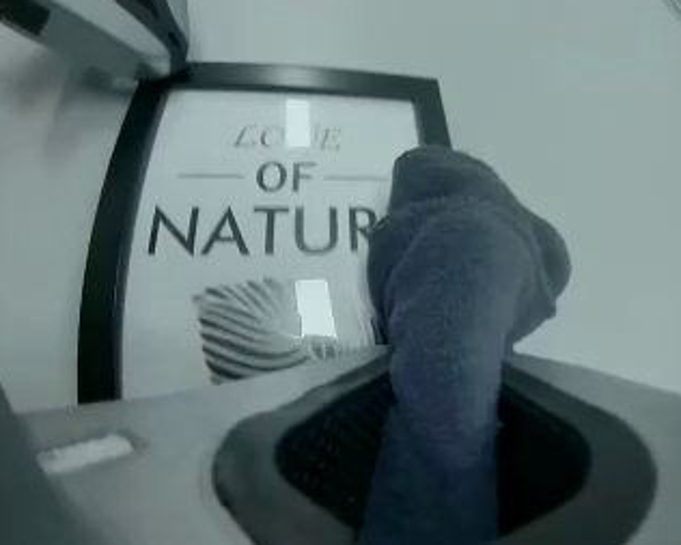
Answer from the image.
- Need depth of the surface at [223, 214] from the camera. Report lengths in inches. Just the number.
= 5.3
- The surface at [412, 220] is it farther from camera than the surface at [483, 98]?
= no
- Distance from camera to the surface at [164, 117] minus distance to the surface at [483, 470]: what is it? Report lengths in inches. Just the number.
= 2.5
- What's the camera depth reading for the surface at [535, 39]? Report lengths in inches. Just the number.
= 7.3
